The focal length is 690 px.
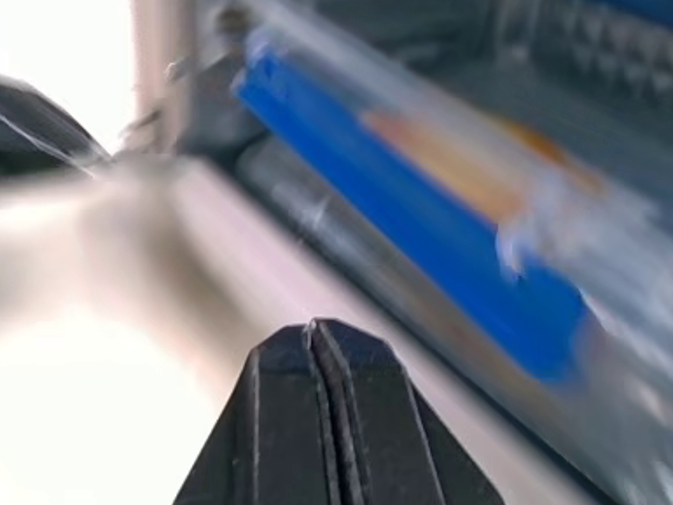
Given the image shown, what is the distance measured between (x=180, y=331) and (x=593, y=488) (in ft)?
0.47

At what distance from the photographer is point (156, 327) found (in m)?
0.24

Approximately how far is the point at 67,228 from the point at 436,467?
25.2 centimetres

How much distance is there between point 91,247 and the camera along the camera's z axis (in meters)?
0.27

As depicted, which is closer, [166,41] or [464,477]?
[464,477]

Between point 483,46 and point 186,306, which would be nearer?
point 186,306

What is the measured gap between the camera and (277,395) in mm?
71

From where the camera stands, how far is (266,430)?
0.07 metres

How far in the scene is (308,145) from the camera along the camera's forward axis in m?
0.20

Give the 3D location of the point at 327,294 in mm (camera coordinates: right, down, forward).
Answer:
(-3, 13, 214)

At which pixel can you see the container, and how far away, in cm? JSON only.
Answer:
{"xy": [427, 189], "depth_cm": 16.4}

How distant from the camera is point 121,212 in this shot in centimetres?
29.9

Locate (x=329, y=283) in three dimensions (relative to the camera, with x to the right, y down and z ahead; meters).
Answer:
(-0.003, 0.010, 0.219)

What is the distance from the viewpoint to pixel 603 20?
12.84 inches

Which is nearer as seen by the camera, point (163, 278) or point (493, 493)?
point (493, 493)

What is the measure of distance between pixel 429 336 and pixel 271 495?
13.9 centimetres

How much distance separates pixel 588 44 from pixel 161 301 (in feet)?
0.75

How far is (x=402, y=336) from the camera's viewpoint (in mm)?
198
